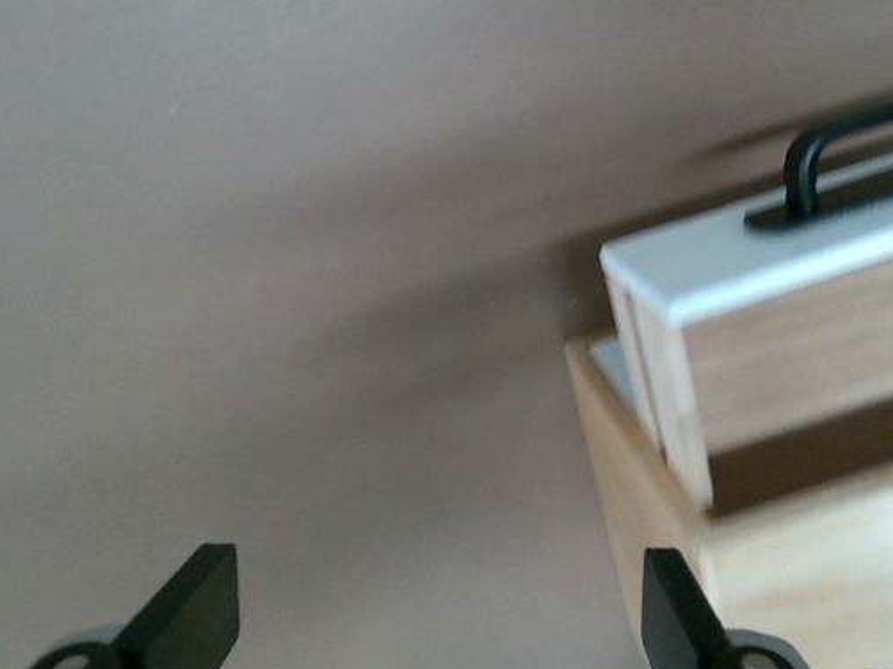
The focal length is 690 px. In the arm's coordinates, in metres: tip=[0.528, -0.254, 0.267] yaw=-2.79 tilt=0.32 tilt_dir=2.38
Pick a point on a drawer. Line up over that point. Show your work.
Drawer: at (801, 248)
Spot straight below the gripper: (402, 241)
Offset right in the image ≈ 0.146 m
Offset up in the image ≈ 0.039 m
Image right, in the arm's axes = (cos(yaw), sin(yaw)) = (cos(-2.79), sin(-2.79)) = (-0.939, -0.344)
Image up, in the arm's axes = (-sin(yaw), cos(yaw)) = (0.344, -0.939)
Move = offset right × image right + offset up × image up = 0.146 × (-0.939, -0.344) + 0.039 × (0.344, -0.939) = (-0.124, -0.087) m
Target = tip + move = (0.528, -0.254) + (-0.124, -0.087) = (0.404, -0.341) m
Length of the move = √((-0.124)² + (-0.087)²) = 0.151 m
Lined up before moving (within 0.02 m)? 0.151 ≥ 0.02, so no
